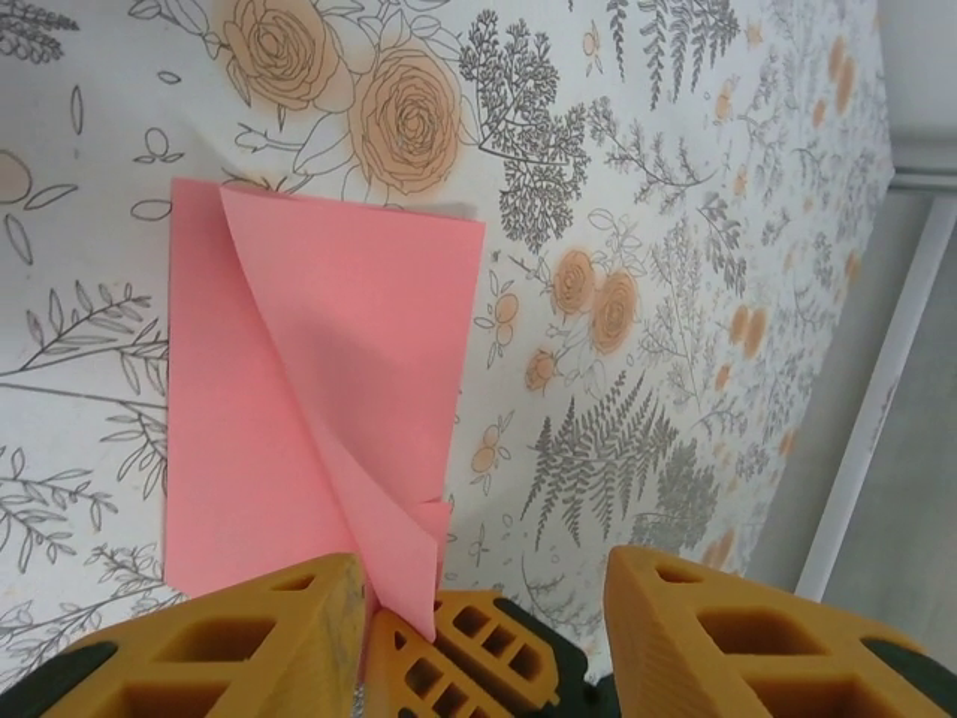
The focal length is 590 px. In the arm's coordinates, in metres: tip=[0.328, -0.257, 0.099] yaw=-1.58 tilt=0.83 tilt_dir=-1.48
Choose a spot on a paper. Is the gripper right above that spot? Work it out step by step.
Paper: at (326, 305)
Where the gripper would land: (227, 416)
Error right in the image ≈ 0.032 m
Error up in the image ≈ 0.022 m
Image right, in the arm's axes = (cos(yaw), sin(yaw)) = (cos(-1.58), sin(-1.58)) = (-0.009, -1.000)
Image up, in the arm's axes = (-sin(yaw), cos(yaw)) = (1.000, -0.009)
Move = error right · image right + error up · image up = 0.032 · (-0.009, -1.000) + 0.022 · (1.000, -0.009) = (0.022, -0.032) m
New position = tip + move = (0.328, -0.257) + (0.022, -0.032) = (0.350, -0.289) m
Length of the move = √(0.022² + (-0.032)²) = 0.039 m
Lined up (within 0.02 m)? 0.039 ≥ 0.02, so no
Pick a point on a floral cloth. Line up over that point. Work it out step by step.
Floral cloth: at (669, 163)
Where the gripper would land: (227, 416)
Error right in the image ≈ 0.227 m
Error up in the image ≈ 0.050 m
Image right, in the arm's axes = (cos(yaw), sin(yaw)) = (cos(-1.58), sin(-1.58)) = (-0.009, -1.000)
Image up, in the arm's axes = (-sin(yaw), cos(yaw)) = (1.000, -0.009)
Move = error right · image right + error up · image up = 0.227 · (-0.009, -1.000) + 0.050 · (1.000, -0.009) = (0.048, -0.227) m
New position = tip + move = (0.328, -0.257) + (0.048, -0.227) = (0.376, -0.484) m
Length of the move = √(0.048² + (-0.227)²) = 0.232 m
Already lined up (within 0.02 m)? 0.232 ≥ 0.02, so no
